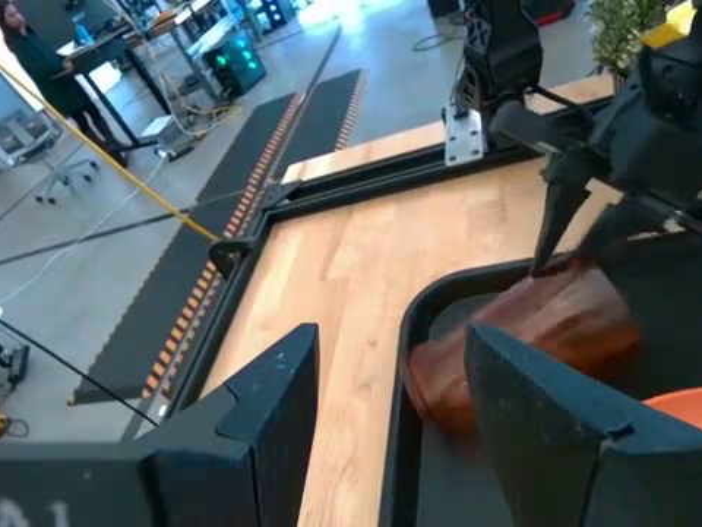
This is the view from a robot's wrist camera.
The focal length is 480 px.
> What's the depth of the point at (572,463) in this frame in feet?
Depth: 0.2 feet.
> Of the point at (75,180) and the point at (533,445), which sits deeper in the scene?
The point at (75,180) lies farther out.
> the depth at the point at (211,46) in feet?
Estimated at 13.4 feet.
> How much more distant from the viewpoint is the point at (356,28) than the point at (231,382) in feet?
13.9 feet farther.
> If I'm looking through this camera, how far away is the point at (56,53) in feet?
I'd estimate 11.6 feet.
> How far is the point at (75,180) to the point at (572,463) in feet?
Looks like 16.5 feet.
